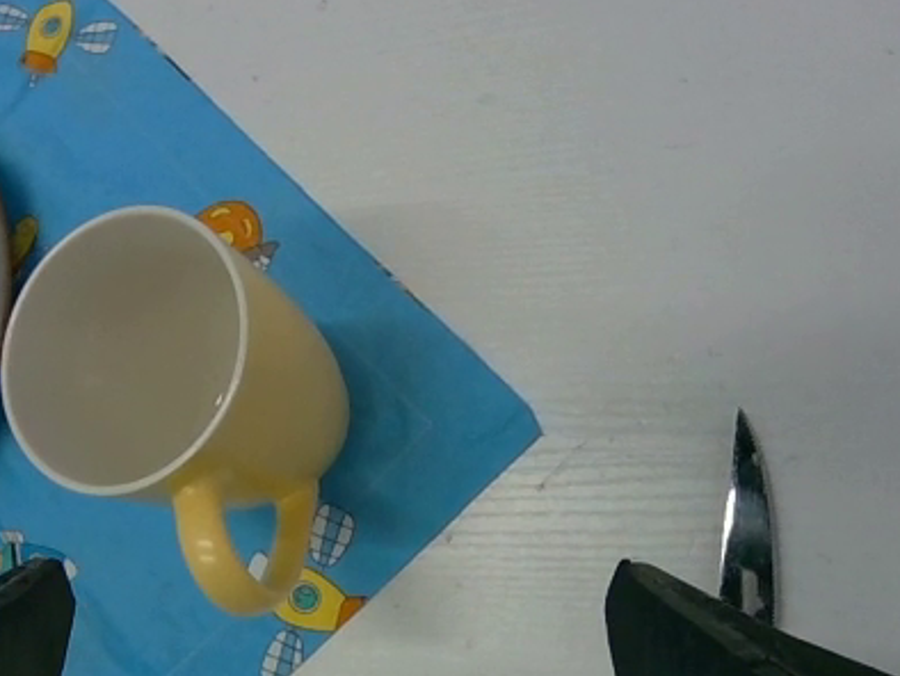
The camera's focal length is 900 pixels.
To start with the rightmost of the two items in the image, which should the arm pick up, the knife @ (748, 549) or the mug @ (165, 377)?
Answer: The knife
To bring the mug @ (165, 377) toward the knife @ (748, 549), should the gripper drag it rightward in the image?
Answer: Yes
